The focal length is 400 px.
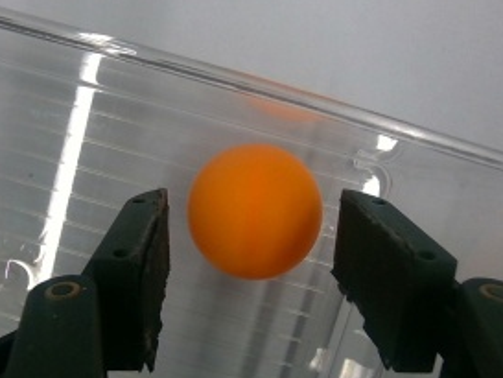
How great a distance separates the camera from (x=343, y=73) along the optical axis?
0.151 metres

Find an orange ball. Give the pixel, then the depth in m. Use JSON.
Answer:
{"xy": [253, 212], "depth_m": 0.082}

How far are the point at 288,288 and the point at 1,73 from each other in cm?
13.7

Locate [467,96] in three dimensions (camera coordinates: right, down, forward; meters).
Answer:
(0.079, -0.034, 0.154)

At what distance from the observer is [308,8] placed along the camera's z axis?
0.147m

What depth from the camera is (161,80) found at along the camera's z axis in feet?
0.484

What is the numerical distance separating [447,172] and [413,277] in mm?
105

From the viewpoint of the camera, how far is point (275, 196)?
0.084 metres

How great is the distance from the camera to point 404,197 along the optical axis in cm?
15.8

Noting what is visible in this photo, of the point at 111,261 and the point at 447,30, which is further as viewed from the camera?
the point at 447,30

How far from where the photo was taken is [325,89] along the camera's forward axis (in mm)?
152

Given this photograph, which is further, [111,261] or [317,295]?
[317,295]

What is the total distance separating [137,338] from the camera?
2.76 inches

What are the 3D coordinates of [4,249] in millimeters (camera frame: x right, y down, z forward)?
(-99, 24, 151)

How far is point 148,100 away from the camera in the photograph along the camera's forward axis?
0.148 m

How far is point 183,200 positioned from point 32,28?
0.085 meters

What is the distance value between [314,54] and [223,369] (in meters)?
0.129
